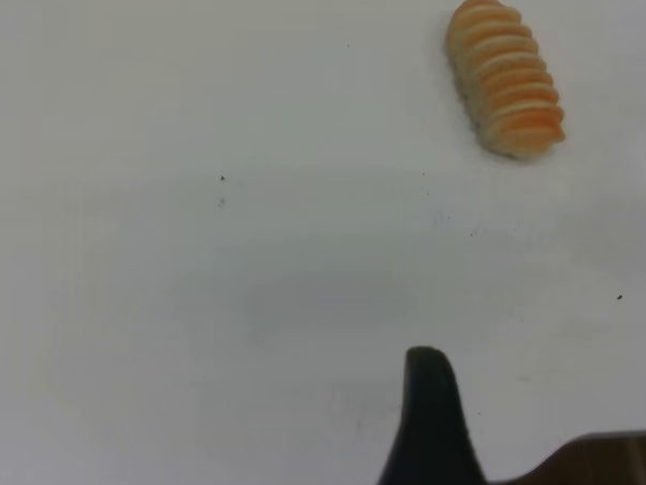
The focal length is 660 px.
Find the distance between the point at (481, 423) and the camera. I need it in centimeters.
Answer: 40.4
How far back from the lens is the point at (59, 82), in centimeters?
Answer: 55.0
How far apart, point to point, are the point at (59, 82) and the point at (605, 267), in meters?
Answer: 0.449
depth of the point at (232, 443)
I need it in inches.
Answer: 15.8
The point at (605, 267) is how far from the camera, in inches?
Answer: 18.1
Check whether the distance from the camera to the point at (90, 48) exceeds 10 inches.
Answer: Yes.
